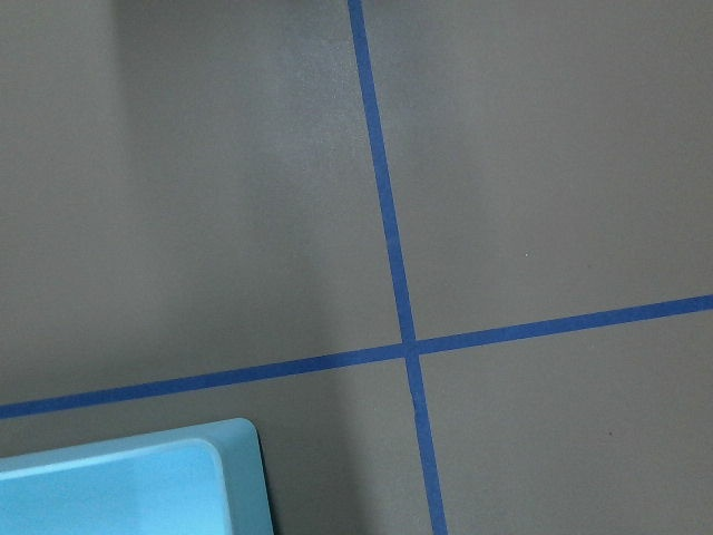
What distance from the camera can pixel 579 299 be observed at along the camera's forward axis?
0.369 m

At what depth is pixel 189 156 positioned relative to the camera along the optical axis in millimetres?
396

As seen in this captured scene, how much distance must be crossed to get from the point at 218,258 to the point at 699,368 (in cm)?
35.5

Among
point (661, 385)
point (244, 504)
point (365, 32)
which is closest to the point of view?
point (244, 504)

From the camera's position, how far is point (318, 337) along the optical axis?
1.246ft

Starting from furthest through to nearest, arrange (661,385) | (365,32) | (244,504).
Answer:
(365,32), (661,385), (244,504)

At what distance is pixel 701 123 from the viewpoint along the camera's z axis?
37.2 cm

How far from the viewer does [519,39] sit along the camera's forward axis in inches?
15.18

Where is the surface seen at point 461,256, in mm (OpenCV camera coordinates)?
(77, -6, 377)

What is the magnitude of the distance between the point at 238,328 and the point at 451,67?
25.3 cm

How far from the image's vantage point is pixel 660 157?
0.372m

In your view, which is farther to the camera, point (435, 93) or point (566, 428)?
point (435, 93)

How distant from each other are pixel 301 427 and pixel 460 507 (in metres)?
0.126

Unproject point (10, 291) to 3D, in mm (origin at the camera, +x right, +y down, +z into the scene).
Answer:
(-269, 20, 398)

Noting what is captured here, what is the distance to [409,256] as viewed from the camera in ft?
1.245

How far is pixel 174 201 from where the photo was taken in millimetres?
395

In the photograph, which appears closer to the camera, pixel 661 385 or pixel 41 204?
pixel 661 385

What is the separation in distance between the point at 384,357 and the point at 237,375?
0.110 metres

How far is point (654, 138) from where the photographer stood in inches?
14.70

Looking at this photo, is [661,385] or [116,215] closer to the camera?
[661,385]

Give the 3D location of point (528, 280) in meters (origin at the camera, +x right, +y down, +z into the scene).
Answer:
(0.125, 0.011, 0.372)

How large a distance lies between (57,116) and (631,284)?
455 millimetres

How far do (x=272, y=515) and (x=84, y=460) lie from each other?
0.148 m
